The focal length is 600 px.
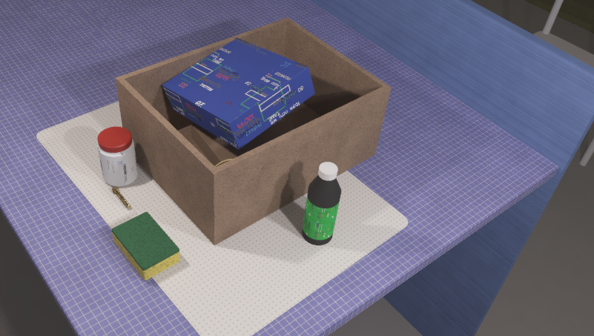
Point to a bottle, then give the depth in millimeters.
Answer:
[322,205], 968 millimeters

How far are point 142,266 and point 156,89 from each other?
35.4cm

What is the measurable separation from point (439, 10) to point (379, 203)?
0.502 metres

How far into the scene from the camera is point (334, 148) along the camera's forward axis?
1098 millimetres

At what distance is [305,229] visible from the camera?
102.7cm

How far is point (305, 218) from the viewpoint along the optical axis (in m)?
1.018

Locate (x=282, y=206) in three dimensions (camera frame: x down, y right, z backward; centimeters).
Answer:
(7.1, -2.6, -109.5)

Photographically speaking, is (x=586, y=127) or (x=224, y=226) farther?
(x=586, y=127)

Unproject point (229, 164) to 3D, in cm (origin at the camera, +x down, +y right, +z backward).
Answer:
(-0.6, -10.4, -91.9)

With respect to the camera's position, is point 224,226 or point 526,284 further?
point 526,284

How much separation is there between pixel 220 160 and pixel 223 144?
1.81 inches

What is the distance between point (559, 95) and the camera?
1187mm

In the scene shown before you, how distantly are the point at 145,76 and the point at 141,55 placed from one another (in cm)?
35.6

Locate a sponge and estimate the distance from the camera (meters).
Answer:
(146, 245), 0.963 meters

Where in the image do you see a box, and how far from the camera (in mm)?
(239,91), 1034 mm

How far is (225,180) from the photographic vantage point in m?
0.929

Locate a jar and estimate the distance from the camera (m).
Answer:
[117, 156], 1.039 m

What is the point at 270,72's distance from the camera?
1.058 metres

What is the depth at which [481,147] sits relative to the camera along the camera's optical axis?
1.274 metres

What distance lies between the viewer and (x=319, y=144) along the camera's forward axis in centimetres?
105.6
